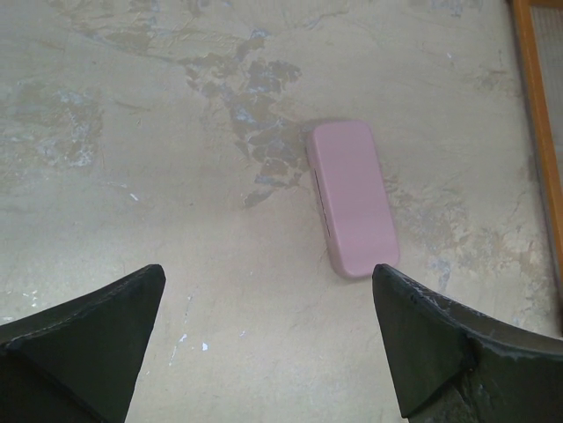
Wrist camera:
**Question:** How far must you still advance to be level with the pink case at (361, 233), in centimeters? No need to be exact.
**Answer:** 14 centimeters

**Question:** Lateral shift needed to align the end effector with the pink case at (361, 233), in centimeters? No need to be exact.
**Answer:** Right by 9 centimeters

